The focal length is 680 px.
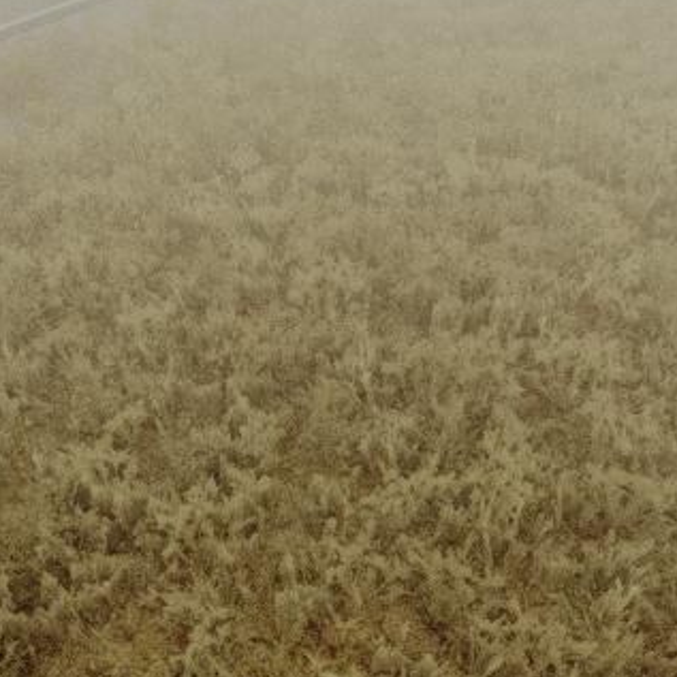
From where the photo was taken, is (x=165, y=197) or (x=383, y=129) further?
(x=383, y=129)

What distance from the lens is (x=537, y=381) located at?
5.12 meters

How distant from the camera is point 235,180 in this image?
286 inches

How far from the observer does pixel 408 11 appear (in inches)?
460

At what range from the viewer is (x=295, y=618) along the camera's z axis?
3856 mm

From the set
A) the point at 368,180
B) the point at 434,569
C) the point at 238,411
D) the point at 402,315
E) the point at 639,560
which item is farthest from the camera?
the point at 368,180

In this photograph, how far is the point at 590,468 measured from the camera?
4.32 metres

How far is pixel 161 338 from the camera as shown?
561cm

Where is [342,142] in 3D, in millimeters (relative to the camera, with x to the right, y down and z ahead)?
(6, -2018, 7299)

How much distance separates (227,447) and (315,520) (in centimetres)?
81

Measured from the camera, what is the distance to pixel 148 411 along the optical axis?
5083 mm

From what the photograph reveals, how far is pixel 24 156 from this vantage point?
7152mm

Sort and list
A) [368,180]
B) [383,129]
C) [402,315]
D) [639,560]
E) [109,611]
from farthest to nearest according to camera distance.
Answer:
[383,129], [368,180], [402,315], [639,560], [109,611]

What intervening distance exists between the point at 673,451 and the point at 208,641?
10.7 ft

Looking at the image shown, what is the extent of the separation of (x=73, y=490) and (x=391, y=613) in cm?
219

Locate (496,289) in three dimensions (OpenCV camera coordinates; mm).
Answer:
(1283, -388, 5908)

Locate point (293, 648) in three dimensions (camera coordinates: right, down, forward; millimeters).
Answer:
(-265, 1774, 3787)

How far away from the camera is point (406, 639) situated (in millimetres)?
3848

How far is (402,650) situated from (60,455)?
7.99 ft

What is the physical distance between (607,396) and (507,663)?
1962 millimetres

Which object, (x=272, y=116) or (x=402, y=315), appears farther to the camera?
(x=272, y=116)

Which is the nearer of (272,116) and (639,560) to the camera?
(639,560)

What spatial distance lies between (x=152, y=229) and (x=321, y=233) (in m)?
1.81
